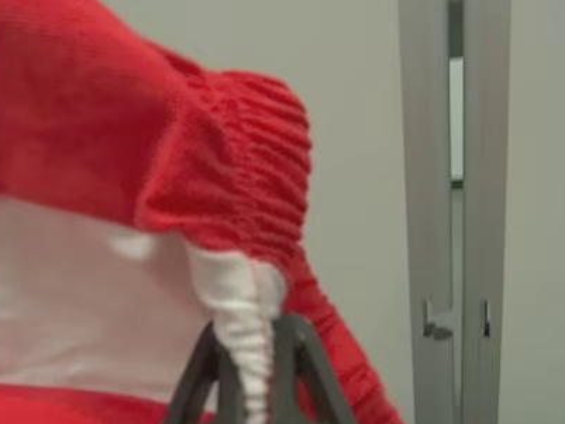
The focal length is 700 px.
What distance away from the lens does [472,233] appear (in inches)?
20.47

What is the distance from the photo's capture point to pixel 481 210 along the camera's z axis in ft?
1.684

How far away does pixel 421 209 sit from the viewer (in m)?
0.525

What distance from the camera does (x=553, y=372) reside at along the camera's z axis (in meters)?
0.534

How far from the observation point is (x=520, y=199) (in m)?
0.504

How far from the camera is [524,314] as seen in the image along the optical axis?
20.72 inches
